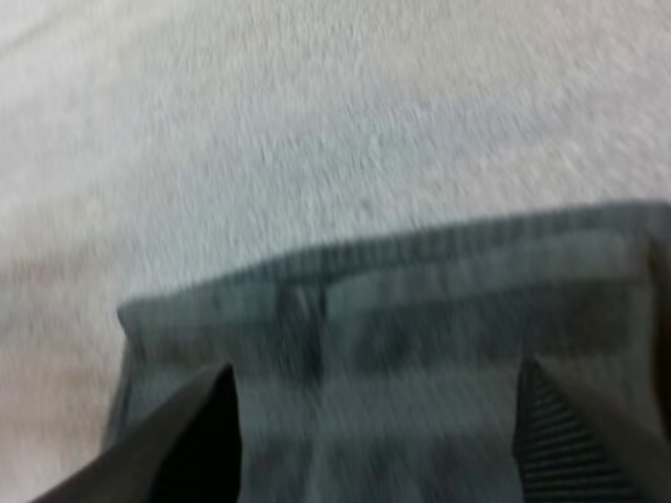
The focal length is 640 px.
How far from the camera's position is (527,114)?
0.869 ft

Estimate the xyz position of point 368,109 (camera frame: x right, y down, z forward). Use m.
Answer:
(0.012, -0.074, 0.312)

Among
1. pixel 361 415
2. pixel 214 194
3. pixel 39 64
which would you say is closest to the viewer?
pixel 361 415

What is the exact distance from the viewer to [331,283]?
297 millimetres

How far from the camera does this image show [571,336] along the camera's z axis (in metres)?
0.23

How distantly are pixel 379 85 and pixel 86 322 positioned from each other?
22.9 cm

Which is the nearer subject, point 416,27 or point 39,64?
point 416,27

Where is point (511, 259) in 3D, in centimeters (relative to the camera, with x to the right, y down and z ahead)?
(6.6, -0.1, 25.0)

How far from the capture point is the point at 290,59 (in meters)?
0.34

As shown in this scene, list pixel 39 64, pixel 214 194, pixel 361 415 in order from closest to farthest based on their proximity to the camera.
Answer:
1. pixel 361 415
2. pixel 214 194
3. pixel 39 64

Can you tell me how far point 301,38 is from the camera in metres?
0.34

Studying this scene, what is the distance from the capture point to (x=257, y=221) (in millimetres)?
336

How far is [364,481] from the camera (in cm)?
26.3

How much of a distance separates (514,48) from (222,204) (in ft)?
0.56

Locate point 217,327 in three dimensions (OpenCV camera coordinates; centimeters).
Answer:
(-6.4, 3.4, 32.4)

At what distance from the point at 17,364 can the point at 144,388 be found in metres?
0.13

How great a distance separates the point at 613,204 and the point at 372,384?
12.0 centimetres

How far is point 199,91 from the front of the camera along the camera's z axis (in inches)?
14.90

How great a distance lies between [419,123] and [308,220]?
0.236ft

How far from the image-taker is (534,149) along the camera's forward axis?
0.26 m

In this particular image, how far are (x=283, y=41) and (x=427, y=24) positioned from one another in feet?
0.28

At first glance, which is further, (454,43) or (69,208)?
(69,208)

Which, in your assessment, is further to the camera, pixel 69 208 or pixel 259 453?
pixel 69 208
